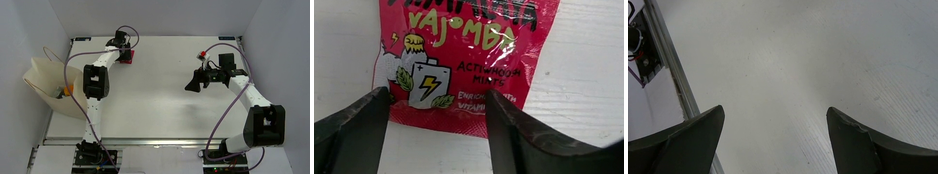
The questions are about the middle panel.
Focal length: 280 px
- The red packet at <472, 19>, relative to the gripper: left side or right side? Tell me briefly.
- From what I can see, right.
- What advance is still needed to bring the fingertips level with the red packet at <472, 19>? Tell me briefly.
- Close to 1.1 cm.
